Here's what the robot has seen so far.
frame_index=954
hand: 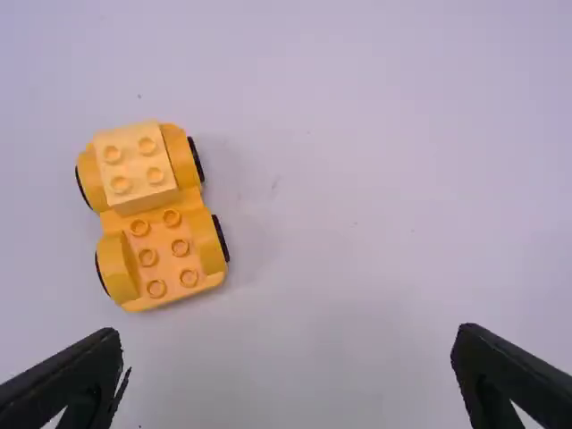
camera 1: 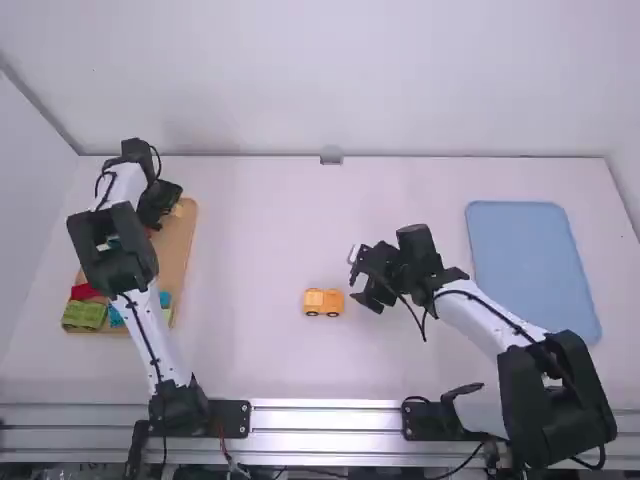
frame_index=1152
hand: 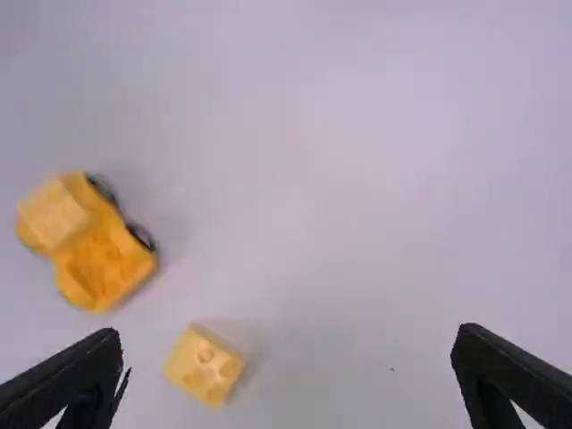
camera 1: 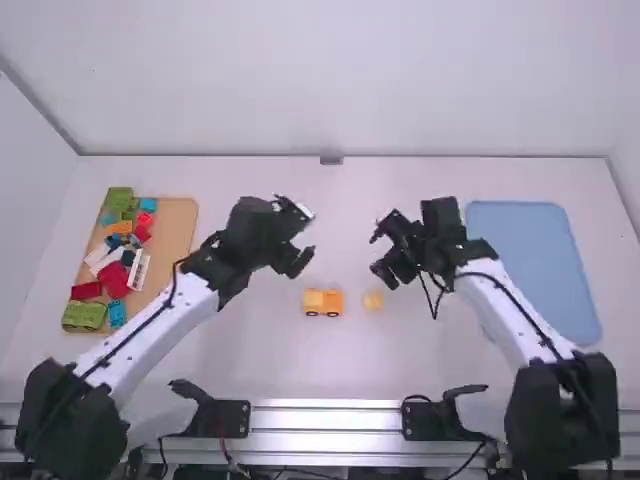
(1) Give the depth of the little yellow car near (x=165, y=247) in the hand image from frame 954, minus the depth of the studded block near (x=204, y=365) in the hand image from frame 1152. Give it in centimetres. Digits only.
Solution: -4.3
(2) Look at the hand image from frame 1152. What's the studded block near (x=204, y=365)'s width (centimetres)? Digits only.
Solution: 4.7
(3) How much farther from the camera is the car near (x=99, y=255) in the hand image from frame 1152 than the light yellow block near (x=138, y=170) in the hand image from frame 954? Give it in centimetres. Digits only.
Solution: 6.4
